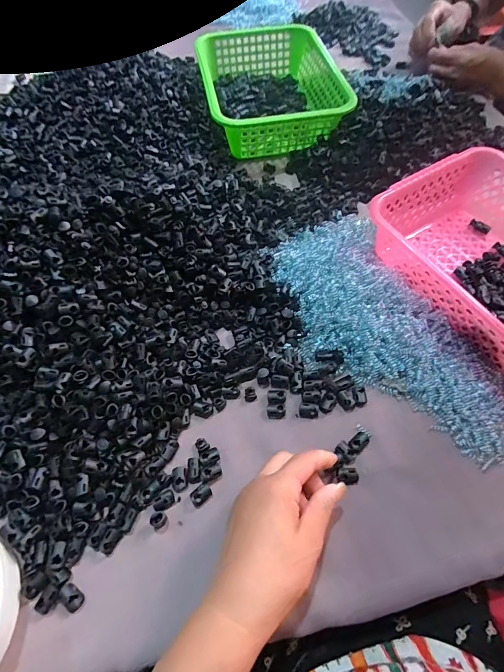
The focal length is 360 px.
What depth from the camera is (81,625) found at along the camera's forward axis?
0.939 feet

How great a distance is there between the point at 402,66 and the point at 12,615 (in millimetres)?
1083

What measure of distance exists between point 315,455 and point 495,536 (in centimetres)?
18.7

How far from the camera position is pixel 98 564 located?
12.27 inches

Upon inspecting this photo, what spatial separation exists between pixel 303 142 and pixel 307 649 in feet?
2.207

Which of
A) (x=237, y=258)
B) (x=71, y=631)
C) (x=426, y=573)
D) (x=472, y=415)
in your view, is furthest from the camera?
(x=237, y=258)

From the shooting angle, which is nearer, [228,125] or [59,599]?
[59,599]

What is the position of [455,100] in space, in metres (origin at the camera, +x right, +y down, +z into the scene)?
(0.370, -0.429, 0.650)

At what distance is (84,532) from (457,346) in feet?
1.399

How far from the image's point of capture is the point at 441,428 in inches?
14.48

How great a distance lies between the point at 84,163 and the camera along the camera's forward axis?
524mm

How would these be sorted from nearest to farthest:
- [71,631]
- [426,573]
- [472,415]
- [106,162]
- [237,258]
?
[71,631]
[426,573]
[472,415]
[237,258]
[106,162]

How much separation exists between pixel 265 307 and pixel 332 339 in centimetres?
8.6

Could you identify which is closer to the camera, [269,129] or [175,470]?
[175,470]

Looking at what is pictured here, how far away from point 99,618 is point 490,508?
1.171 ft

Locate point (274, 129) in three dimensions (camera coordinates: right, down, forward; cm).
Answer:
(3.5, -32.0, 55.3)

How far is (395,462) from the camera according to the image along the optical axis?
36.3cm

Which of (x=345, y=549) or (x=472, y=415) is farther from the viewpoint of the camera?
(x=472, y=415)

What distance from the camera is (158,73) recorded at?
0.608 m

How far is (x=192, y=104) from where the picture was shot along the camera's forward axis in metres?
0.602

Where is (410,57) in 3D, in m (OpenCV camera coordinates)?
(0.339, -0.593, 0.761)

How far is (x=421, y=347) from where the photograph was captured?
401mm

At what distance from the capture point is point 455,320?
1.340 feet
